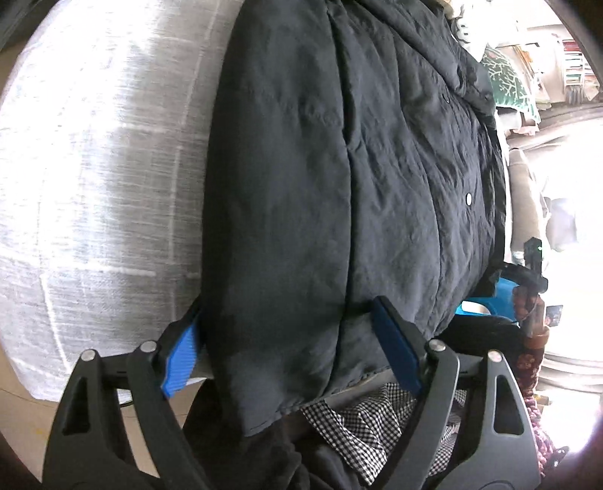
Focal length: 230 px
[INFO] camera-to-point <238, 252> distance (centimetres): 9.2
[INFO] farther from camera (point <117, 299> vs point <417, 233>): point <417, 233>
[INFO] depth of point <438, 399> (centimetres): 4.5
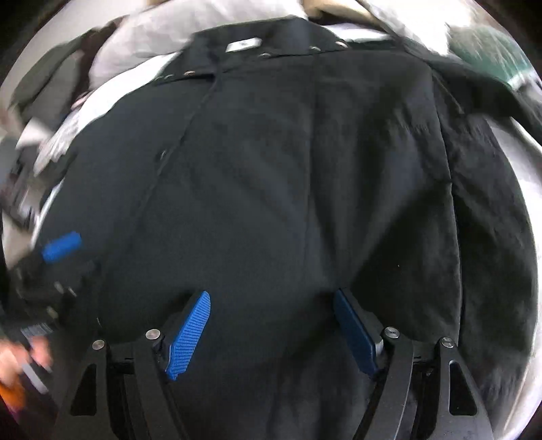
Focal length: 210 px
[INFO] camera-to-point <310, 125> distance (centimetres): 14.5
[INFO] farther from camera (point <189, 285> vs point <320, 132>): point <320, 132>
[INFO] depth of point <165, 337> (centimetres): 7.0
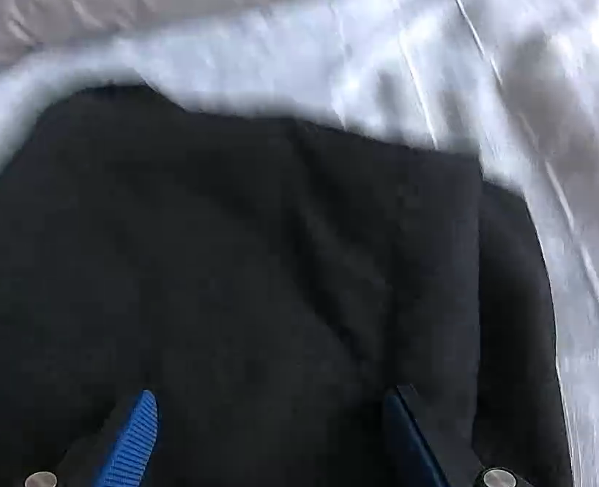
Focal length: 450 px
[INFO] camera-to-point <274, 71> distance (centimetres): 36.8
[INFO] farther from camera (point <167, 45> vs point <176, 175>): point <167, 45>
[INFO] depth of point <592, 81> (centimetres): 26.8
